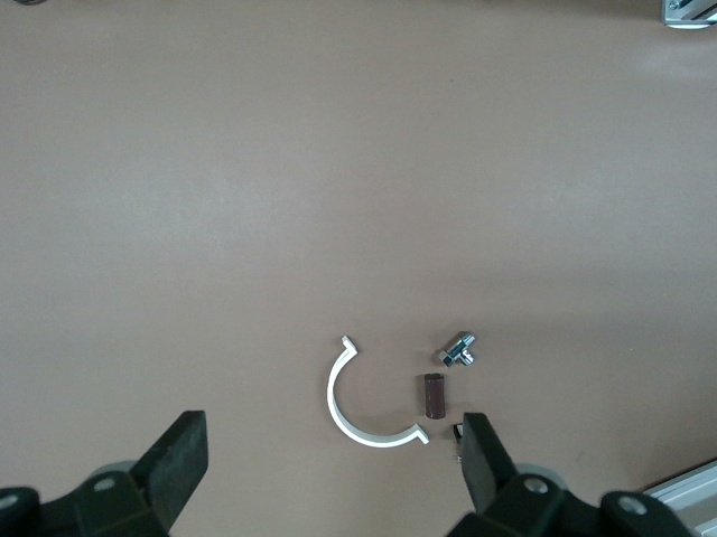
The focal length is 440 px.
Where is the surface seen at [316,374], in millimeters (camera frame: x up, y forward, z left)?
(-152, 655, 69)

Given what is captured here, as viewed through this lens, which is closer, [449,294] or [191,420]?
[191,420]

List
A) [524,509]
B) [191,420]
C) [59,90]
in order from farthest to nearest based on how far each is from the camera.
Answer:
[59,90] → [191,420] → [524,509]

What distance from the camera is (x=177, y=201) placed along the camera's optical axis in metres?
0.632

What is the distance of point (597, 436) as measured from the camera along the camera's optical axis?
0.670 m

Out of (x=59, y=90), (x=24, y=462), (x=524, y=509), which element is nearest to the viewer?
(x=524, y=509)

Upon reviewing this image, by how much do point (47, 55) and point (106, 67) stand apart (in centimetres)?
8.3

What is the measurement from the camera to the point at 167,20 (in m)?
0.610

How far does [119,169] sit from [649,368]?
85.0 cm

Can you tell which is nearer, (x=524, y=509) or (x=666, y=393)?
(x=524, y=509)

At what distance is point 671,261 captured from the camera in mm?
650

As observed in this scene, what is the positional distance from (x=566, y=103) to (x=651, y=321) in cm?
35.4

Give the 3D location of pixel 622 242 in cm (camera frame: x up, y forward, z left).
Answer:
(4.7, 64.7, -39.1)

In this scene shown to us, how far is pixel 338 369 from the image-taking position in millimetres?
646

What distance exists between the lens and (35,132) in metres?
0.620

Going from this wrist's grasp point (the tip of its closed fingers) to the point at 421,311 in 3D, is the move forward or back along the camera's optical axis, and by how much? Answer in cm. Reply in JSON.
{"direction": "forward", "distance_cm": 48.6}

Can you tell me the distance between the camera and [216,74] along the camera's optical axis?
618 mm

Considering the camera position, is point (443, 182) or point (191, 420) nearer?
point (191, 420)

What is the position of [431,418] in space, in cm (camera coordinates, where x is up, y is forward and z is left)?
(-22.3, 66.3, -10.7)

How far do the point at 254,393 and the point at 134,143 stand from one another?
407 millimetres

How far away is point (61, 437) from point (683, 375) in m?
0.961

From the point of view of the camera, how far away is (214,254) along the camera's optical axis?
0.639m

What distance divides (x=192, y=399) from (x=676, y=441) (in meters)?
0.752

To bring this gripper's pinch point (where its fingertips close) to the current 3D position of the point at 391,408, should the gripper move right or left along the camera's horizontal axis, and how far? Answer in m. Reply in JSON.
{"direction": "right", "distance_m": 0.055}

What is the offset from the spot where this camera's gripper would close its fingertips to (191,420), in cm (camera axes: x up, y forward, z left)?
(1.3, -1.9, 4.7)

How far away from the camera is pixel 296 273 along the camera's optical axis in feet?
2.109

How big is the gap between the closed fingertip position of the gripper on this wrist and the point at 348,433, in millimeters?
516
